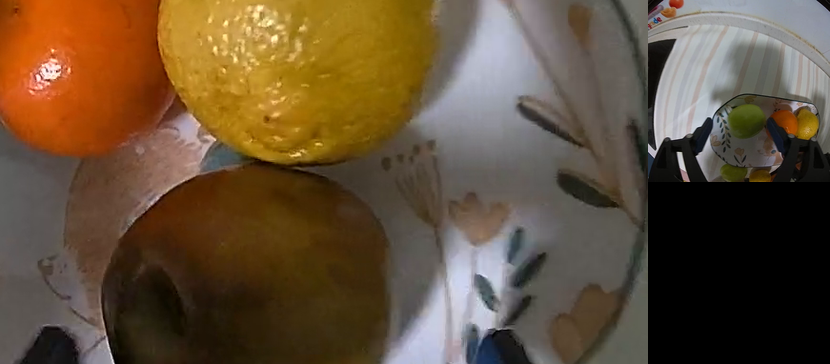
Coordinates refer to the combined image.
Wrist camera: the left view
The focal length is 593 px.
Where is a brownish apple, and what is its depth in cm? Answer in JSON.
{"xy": [249, 302], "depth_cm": 10.2}
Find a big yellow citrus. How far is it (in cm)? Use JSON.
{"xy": [296, 21], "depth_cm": 10.4}
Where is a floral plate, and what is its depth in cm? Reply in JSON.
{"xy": [582, 141], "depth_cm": 12.9}
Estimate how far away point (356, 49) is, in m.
0.104
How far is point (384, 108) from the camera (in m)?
0.113
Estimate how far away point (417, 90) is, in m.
0.116
